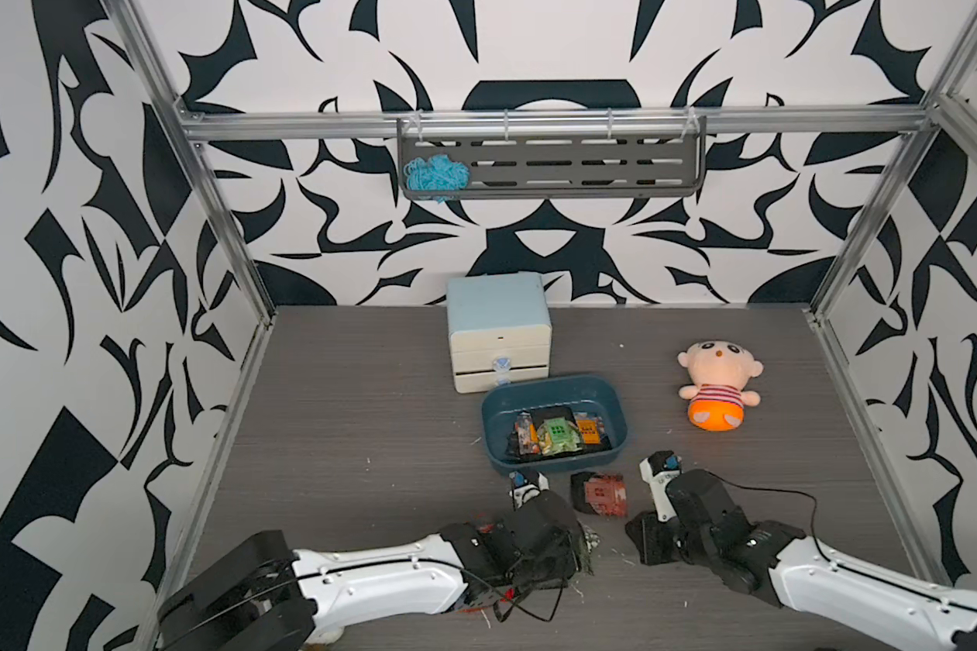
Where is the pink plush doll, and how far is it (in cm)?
(719, 371), 102.6 cm
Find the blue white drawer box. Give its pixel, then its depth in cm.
(500, 323), 98.5 cm
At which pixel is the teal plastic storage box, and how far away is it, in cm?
(573, 390), 106.1 cm
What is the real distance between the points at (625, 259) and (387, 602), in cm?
85.2
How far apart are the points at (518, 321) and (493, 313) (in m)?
0.047
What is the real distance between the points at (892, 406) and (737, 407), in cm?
29.3
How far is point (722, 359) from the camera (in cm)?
103.1
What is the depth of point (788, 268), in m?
1.195
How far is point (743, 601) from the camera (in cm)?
62.5
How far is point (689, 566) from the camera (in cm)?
88.9
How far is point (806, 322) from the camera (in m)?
1.218
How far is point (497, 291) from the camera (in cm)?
103.4
